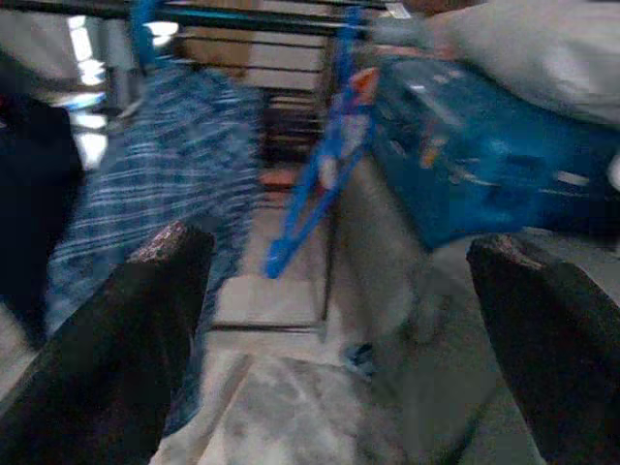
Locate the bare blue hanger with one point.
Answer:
[314,174]

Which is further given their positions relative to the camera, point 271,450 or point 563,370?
point 271,450

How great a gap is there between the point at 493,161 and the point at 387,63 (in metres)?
0.52

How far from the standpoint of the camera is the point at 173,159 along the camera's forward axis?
356 mm

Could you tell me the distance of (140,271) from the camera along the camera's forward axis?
0.07m

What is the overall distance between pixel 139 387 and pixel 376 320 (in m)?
0.80

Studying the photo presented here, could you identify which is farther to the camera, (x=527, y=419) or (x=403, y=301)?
(x=403, y=301)

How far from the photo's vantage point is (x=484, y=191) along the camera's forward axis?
1.950 ft

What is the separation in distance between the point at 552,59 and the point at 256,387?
0.90 meters

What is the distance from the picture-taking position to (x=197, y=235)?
9.1cm

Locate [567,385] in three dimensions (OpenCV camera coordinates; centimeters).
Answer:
(4.4, 2.7, 6.7)

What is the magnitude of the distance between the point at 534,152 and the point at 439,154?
0.15 m

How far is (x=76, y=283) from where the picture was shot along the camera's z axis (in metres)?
0.32

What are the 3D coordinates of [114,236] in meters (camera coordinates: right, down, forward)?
(-0.165, 0.008, 0.328)

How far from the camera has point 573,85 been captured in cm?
58.2

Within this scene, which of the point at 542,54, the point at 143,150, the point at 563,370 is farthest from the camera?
the point at 542,54

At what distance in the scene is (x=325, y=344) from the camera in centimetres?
107.7

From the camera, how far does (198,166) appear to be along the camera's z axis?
1.230ft
